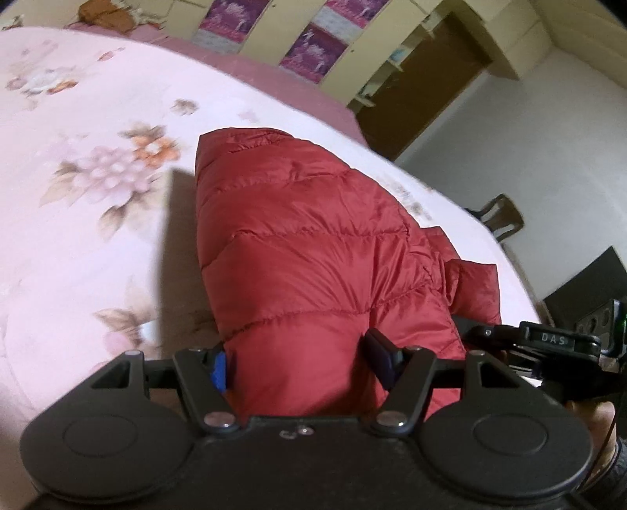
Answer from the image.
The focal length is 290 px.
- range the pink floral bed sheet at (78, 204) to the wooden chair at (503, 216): 9.6 ft
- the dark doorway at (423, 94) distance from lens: 9.2 ft
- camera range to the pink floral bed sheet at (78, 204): 0.6 ft
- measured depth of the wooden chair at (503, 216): 7.5 ft
